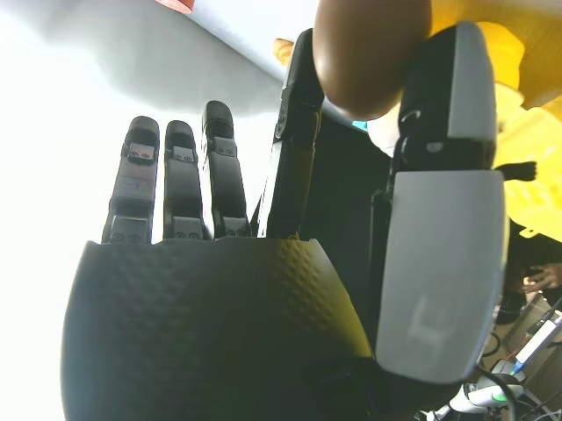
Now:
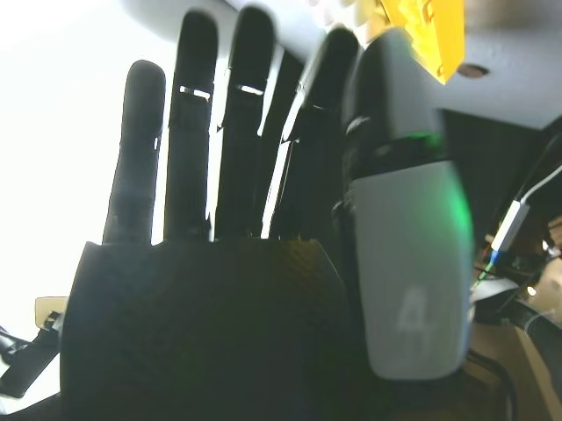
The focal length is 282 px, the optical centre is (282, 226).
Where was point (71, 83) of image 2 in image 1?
[25, 204]
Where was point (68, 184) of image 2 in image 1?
[31, 319]
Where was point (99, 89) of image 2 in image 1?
[66, 200]
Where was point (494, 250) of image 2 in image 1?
[519, 361]
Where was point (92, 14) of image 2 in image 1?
[50, 108]
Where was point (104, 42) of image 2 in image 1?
[69, 140]
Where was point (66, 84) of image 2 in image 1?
[17, 206]
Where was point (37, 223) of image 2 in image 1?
out of view
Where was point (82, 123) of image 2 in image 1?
[44, 246]
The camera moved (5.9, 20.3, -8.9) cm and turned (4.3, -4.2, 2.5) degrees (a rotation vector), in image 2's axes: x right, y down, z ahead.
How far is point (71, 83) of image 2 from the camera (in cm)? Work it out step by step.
In image 1: (25, 204)
Lens distortion: too large to triangulate
Estimated depth ~ 36.2 cm
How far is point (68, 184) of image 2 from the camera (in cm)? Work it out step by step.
In image 1: (31, 319)
Lens distortion: too large to triangulate
Estimated depth ~ 40.0 cm
